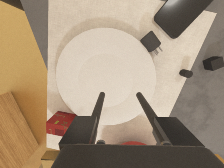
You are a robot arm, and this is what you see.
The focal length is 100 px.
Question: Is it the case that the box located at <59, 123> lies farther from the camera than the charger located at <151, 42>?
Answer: yes

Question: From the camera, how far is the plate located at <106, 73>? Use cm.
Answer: about 25.9 cm

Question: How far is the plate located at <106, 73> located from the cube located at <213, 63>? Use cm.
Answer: about 24.1 cm

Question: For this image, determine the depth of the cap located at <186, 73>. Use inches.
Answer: about 8.9 in

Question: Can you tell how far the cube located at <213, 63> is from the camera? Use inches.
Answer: about 8.6 in

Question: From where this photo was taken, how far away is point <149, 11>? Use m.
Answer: about 0.216 m

